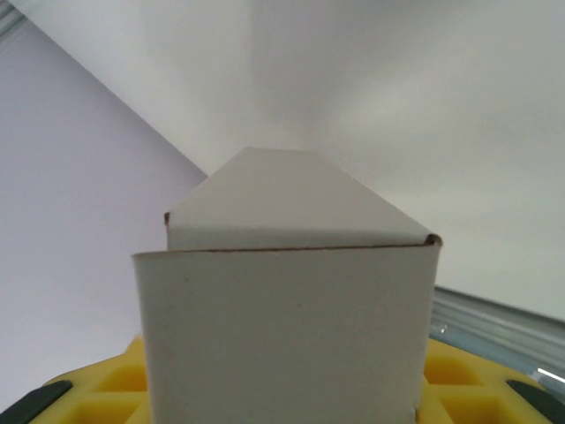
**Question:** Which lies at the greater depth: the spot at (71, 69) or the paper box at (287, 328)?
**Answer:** spot at (71, 69)

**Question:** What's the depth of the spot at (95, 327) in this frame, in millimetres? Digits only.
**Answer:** 694

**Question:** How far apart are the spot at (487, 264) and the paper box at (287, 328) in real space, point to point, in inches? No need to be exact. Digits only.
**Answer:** 9

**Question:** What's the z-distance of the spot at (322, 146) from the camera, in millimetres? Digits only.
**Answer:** 244

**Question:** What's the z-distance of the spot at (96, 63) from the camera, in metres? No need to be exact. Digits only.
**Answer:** 0.52

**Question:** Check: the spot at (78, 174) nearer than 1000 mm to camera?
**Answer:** Yes

